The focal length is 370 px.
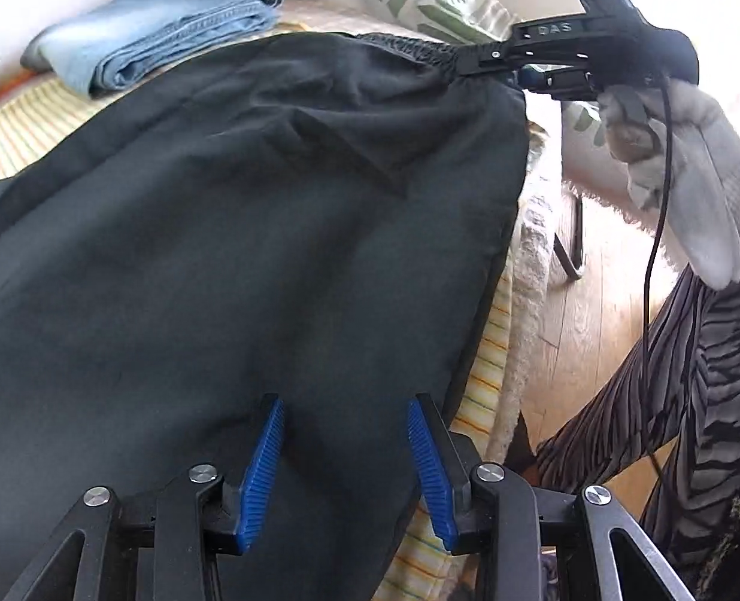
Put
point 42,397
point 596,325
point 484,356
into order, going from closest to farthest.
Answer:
point 42,397 → point 484,356 → point 596,325

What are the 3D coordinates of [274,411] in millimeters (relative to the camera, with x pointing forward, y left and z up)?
(103, 28, -33)

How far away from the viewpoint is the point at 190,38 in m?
0.250

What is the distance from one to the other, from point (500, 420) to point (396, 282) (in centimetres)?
7.2

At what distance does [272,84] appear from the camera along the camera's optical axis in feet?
0.630

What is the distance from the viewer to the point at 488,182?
0.176m

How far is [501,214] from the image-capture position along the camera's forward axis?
167 mm

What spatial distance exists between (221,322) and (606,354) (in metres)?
0.894

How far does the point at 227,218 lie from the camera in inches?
5.86

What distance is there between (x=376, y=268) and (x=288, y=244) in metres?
0.037

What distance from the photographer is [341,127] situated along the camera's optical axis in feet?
0.565

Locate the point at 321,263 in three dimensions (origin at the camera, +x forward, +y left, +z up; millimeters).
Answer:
(145, 19, 15)

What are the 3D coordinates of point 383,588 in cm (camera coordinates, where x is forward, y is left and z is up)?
(9.4, -0.6, -9.6)

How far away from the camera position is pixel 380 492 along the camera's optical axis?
4.27 inches

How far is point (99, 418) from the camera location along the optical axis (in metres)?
0.099

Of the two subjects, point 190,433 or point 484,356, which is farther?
point 484,356

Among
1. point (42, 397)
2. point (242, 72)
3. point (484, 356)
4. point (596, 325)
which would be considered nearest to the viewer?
point (42, 397)

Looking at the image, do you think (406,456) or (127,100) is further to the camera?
(127,100)

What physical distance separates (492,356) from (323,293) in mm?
77

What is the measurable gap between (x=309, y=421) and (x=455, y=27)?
21.96 inches

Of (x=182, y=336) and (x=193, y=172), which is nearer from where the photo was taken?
(x=182, y=336)

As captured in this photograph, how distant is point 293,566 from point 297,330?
0.275ft

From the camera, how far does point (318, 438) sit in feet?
0.378
